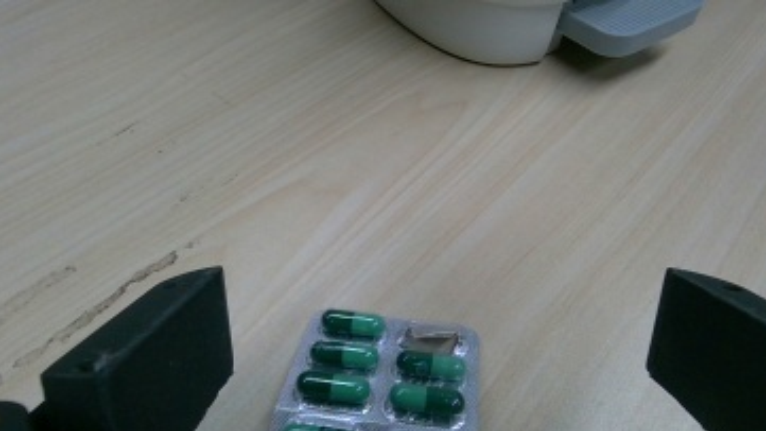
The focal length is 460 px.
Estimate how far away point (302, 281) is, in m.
0.17
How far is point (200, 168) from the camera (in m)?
0.20
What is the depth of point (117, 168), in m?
0.20
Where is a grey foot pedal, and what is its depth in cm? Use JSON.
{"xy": [616, 26], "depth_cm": 21.3}
